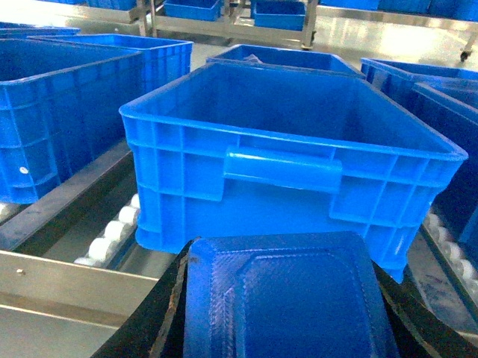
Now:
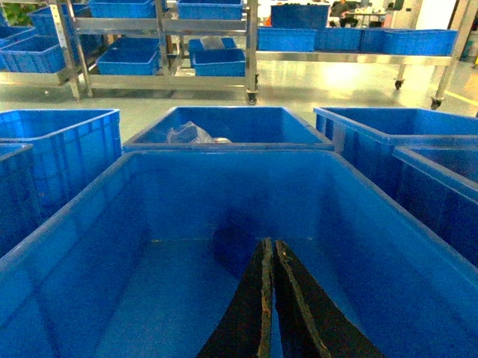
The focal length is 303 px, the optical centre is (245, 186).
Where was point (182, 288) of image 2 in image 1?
hidden
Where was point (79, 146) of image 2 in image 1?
[165, 63]
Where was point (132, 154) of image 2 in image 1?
[214, 63]
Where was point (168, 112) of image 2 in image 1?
[233, 47]
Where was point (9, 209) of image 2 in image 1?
[128, 93]
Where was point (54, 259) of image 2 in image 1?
[181, 100]
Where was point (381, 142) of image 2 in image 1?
[406, 79]
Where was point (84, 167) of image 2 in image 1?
[166, 82]
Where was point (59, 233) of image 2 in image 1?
[184, 86]
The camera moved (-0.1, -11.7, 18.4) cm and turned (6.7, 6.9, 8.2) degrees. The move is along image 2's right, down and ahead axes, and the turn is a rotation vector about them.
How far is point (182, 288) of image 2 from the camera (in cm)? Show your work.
In image 1: hidden, so can't triangulate
Depth ≈ 41.3 cm
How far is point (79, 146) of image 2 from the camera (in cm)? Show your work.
In image 1: (165, 63)
Lens distortion: small
Without the rotation = (165, 63) rotated by (-6.7, -6.9, -8.2) degrees = (114, 113)
Shift in x = 114 - 79 = 35 px
Pixels from centre = 114 - 245 = -131 px
Depth = (focal length · move right - pixels from centre · move ahead) / shift = (303 · (-0.1) - (-131) · 18.4) / 35 = (-30.3 - (-2410.4)) / 35 = 2380.1 / 35 = 68.0 cm
